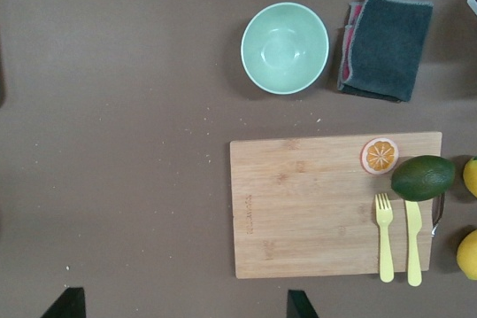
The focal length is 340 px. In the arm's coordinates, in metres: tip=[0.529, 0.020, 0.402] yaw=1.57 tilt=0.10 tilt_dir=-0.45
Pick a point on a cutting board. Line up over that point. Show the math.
Cutting board: at (303, 191)
Where the gripper would land: (213, 159)
Offset right in the image ~ 0.144 m
Offset up in the image ~ -0.051 m
Image right, in the arm's axes = (cos(yaw), sin(yaw)) = (cos(1.57), sin(1.57)) = (0.001, 1.000)
Image up, in the arm's axes = (-sin(yaw), cos(yaw)) = (-1.000, 0.001)
Move = offset right * image right + offset up * image up = 0.144 * (0.001, 1.000) + (-0.051) * (-1.000, 0.001) = (0.051, 0.144) m
New position = tip + move = (0.529, 0.020) + (0.051, 0.144) = (0.580, 0.164) m
Length of the move = sqrt(0.051**2 + 0.144**2) = 0.153 m
Lined up before the move (within 0.02 m)? 0.153 >= 0.02, so no
